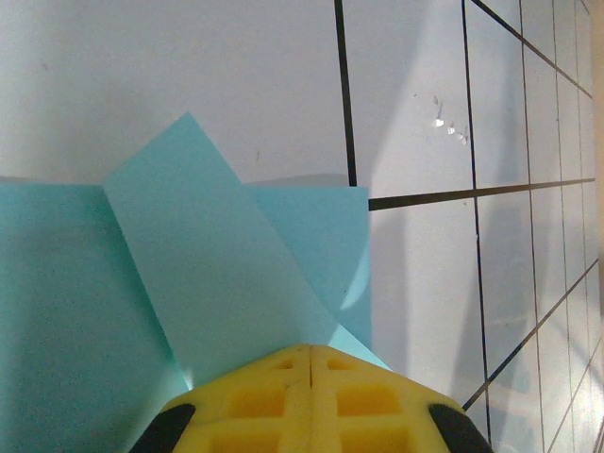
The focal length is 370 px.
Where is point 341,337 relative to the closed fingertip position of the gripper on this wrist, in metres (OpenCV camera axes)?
(0.010, -0.003, 0.013)

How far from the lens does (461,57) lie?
179 millimetres

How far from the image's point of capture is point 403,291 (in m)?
0.138

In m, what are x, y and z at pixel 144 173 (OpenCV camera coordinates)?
(-0.030, -0.011, 0.072)

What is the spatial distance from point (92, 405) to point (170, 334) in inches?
0.68

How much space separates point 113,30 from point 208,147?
0.089 ft

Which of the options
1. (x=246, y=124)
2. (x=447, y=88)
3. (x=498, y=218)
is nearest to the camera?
(x=246, y=124)

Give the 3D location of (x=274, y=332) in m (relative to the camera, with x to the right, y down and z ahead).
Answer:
(-0.006, 0.025, 0.089)

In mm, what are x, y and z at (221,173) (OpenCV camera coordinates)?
(-17, -12, 82)

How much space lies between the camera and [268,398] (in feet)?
0.237

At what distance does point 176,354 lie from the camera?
0.243 feet

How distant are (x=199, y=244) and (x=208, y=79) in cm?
3.7

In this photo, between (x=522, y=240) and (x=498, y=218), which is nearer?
(x=498, y=218)

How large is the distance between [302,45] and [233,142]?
38mm

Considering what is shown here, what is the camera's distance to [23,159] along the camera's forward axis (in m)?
0.059

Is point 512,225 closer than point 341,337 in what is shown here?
No

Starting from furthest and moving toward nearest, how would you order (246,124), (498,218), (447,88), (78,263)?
(498,218), (447,88), (246,124), (78,263)

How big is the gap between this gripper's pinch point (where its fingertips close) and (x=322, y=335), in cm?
1.0

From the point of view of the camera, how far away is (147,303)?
72mm

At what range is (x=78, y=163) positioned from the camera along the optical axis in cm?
6.4

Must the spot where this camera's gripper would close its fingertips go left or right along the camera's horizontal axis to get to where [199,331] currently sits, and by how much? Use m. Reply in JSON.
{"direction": "left", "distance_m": 0.022}

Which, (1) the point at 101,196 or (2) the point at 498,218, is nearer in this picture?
(1) the point at 101,196

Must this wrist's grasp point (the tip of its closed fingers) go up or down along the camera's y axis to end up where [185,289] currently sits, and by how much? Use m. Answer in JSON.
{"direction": "up", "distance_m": 0.022}

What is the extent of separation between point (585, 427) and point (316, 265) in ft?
1.475

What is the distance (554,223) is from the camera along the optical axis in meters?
0.307

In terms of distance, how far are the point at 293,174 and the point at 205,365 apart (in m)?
0.052

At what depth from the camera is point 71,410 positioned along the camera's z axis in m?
0.063
